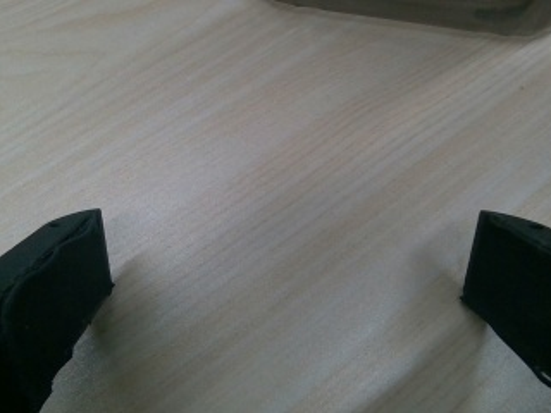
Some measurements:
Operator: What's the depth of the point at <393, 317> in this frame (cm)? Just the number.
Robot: 10.1
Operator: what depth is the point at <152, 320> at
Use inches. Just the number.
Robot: 3.8
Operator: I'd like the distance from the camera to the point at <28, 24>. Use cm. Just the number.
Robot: 14.2
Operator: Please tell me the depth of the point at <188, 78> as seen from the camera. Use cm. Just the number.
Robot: 13.3
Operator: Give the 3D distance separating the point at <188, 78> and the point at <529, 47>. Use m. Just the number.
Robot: 0.129
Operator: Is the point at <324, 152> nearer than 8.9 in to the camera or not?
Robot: yes
